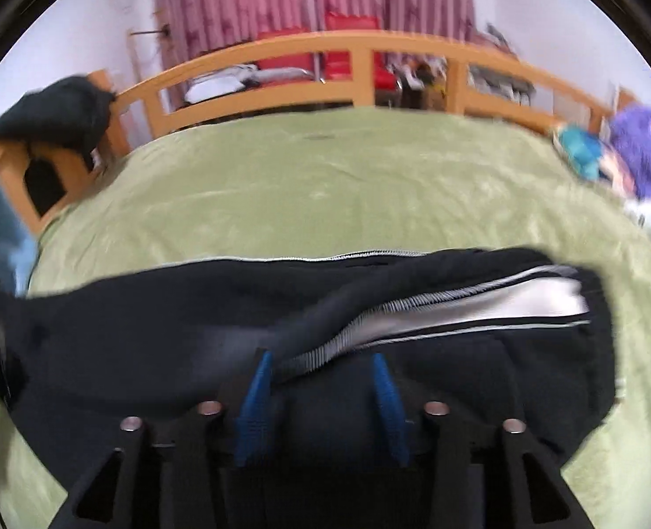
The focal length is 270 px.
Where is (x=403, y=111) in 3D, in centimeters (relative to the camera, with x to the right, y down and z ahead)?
(21.0, -42.0, 63.9)

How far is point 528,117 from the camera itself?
0.604 m

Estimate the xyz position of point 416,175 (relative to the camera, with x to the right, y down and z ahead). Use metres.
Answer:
(0.145, -0.144, 0.403)

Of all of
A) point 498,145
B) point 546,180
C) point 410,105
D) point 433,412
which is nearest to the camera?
point 433,412

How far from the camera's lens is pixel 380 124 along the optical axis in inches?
22.44

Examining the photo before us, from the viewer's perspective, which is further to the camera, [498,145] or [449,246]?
[498,145]

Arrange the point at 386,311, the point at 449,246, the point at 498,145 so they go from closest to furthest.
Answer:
the point at 386,311 → the point at 449,246 → the point at 498,145

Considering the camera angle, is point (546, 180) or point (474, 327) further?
point (546, 180)

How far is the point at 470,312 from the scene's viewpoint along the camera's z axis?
176 mm

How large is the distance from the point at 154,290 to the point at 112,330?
65mm

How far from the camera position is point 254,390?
8.8 cm

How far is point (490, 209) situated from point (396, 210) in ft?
0.485

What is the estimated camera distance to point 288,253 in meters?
0.294

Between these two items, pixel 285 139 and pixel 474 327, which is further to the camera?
pixel 285 139

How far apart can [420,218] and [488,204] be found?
0.420 ft

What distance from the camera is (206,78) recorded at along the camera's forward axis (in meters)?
1.306

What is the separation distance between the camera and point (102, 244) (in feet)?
1.194

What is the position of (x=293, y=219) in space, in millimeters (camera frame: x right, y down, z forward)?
(-40, -56, 338)

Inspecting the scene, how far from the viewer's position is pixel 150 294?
0.739 feet

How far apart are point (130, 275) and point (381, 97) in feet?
4.726

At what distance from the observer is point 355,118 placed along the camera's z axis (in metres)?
0.602

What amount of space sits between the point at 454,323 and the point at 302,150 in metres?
0.436

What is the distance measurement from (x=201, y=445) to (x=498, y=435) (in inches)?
3.48
